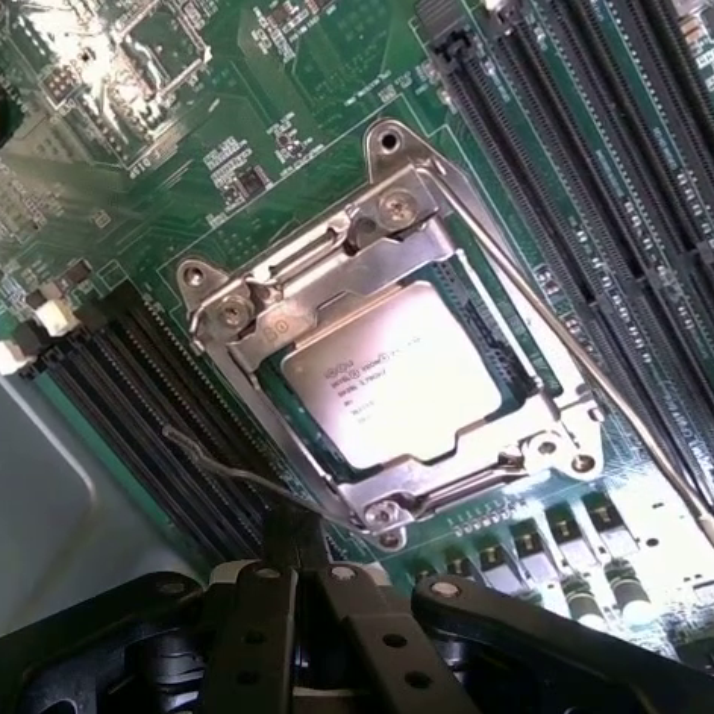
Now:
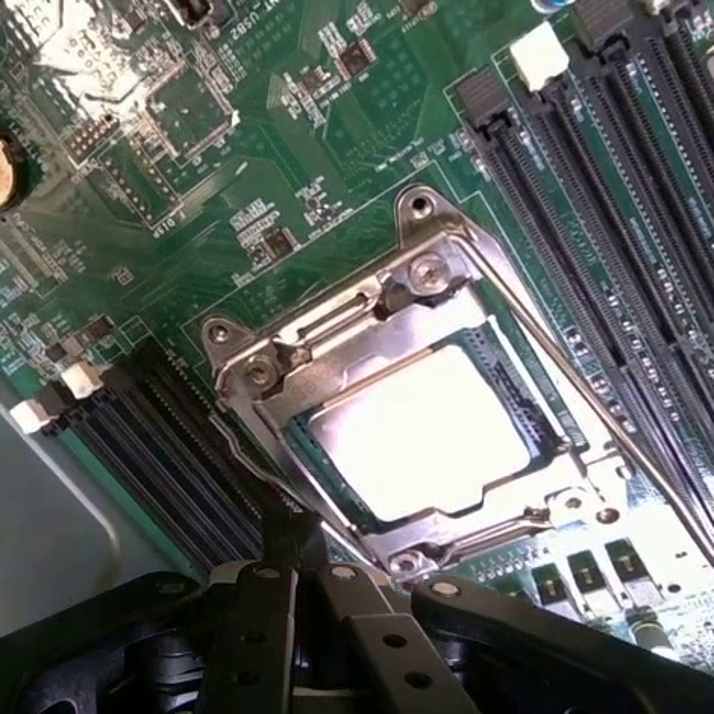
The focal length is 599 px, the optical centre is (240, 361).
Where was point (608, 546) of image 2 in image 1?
[585, 498]
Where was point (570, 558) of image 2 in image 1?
[547, 511]
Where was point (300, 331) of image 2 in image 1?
[272, 269]
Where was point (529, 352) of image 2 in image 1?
[500, 291]
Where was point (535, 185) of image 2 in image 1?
[501, 117]
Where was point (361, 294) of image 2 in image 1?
[331, 230]
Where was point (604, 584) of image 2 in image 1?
[580, 536]
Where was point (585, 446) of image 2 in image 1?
[559, 389]
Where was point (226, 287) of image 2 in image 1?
[201, 228]
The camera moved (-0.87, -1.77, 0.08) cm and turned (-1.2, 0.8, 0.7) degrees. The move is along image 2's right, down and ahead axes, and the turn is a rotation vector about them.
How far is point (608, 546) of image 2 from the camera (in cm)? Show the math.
In image 1: (585, 498)
Lens distortion: small
Corrected for the turn = (585, 498) rotated by (1.2, -0.8, -0.7) degrees = (574, 480)
Disparity in y = 480 - 546 = -66 px
Pixels from centre = 480 - 361 = 119 px
Depth = (focal length * move down - pixels from centre * move ahead) / disparity = (599 * (-1.77) - 119 * 0.08) / (-66) = (-1060.23 - 9.52) / (-66) = -1069.75 / (-66) = 16.2 cm
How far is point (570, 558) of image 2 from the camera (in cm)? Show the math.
In image 1: (547, 511)
Lens distortion: small
Corrected for the turn = (547, 511) rotated by (1.2, -0.8, -0.7) degrees = (537, 493)
Disparity in y = 493 - 558 = -65 px
Pixels from centre = 493 - 361 = 132 px
Depth = (focal length * move down - pixels from centre * move ahead) / disparity = (599 * (-1.77) - 132 * 0.08) / (-65) = (-1060.23 - 10.56) / (-65) = -1070.79 / (-65) = 16.5 cm
